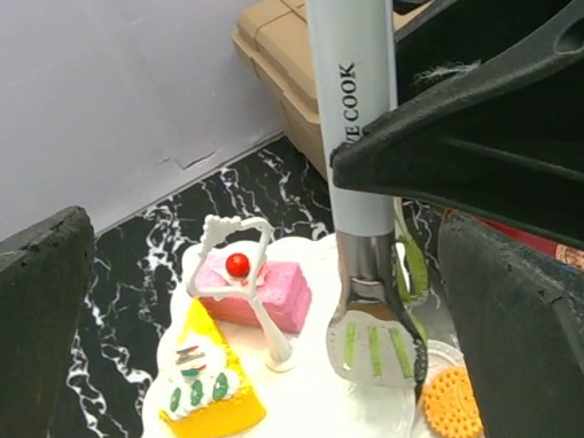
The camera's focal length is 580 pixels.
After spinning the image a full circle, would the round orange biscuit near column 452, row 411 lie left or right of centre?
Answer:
Right.
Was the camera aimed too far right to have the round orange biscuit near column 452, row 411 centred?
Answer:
No.
